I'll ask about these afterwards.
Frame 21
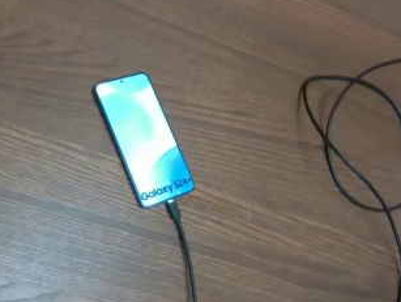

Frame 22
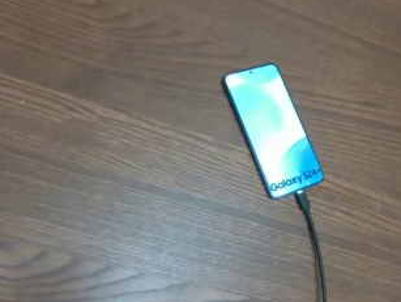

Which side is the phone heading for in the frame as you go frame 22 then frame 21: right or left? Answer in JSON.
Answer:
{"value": "left"}
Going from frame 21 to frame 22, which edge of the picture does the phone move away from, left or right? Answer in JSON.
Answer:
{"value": "left"}
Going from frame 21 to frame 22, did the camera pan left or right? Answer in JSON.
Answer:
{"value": "left"}
